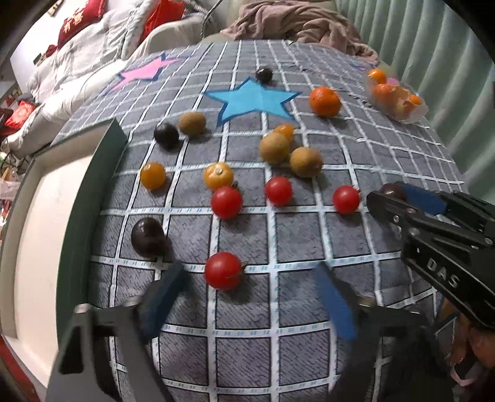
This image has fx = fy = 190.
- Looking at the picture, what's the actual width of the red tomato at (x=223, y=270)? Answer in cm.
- ~2.2 cm
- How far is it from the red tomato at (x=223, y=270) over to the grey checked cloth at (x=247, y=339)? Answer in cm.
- ~4.8 cm
